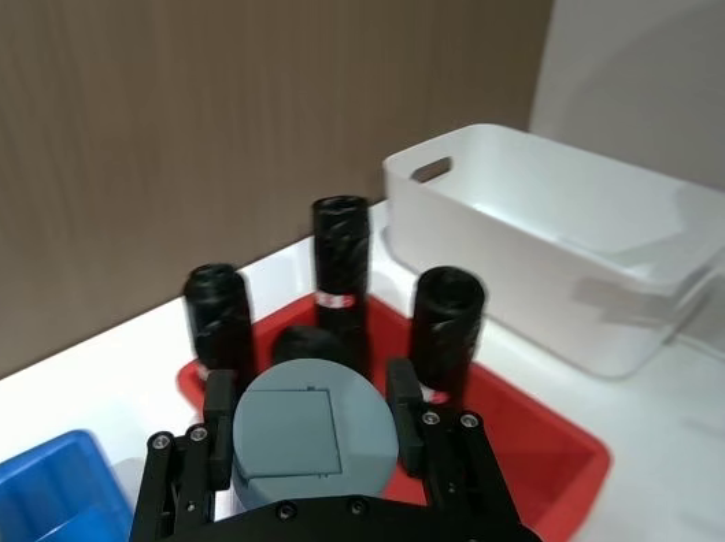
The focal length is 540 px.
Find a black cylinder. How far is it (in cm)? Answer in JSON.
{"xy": [448, 294], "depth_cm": 31.7}
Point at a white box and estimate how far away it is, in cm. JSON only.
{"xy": [632, 242], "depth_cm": 57.2}
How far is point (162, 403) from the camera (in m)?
0.462
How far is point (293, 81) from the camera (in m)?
0.574
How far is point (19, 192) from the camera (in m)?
0.439
